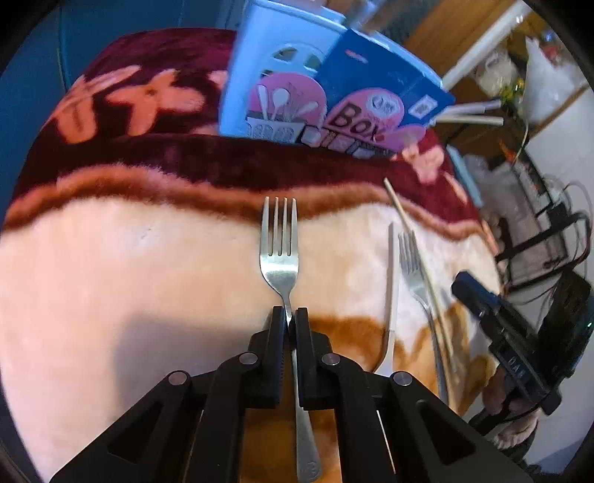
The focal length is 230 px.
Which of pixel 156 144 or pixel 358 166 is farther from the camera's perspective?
pixel 358 166

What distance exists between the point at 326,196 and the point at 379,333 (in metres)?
0.103

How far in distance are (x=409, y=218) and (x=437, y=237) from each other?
4.5cm

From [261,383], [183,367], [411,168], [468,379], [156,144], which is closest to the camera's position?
[261,383]

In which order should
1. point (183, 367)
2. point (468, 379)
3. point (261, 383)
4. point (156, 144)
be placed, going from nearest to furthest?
point (261, 383), point (183, 367), point (156, 144), point (468, 379)

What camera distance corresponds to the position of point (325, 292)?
5.38 inches

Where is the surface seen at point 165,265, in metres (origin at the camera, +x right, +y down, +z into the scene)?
(-0.067, 0.006, 0.108)

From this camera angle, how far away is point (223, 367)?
0.232 ft

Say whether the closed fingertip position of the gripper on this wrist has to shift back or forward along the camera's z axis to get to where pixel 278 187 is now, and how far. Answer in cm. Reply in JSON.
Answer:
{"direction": "forward", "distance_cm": 1.9}

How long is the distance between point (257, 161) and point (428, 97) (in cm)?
14.5

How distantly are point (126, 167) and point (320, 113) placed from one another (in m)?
0.140

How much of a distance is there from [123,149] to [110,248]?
0.077 metres

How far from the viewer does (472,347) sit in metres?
0.174

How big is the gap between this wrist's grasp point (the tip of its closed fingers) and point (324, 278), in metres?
0.029

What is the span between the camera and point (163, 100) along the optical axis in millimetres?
148

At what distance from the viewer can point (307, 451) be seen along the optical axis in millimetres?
96

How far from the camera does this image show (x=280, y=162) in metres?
0.159

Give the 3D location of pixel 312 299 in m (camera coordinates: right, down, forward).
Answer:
(0.012, 0.027, 0.132)

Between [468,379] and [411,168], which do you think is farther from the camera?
[411,168]

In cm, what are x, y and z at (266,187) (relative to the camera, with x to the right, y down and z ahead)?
(-1.7, -4.4, 14.6)

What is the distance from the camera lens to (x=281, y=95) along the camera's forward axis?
0.122m

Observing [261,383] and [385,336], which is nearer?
[261,383]

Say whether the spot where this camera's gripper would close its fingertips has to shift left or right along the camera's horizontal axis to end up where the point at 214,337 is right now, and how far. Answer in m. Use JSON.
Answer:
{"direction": "left", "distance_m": 0.039}

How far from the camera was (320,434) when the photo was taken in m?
0.104

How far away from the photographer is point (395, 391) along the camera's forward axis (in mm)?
59

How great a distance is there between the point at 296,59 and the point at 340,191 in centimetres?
10.3

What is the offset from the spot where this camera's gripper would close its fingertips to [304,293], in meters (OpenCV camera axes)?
(0.008, -0.012, 0.002)
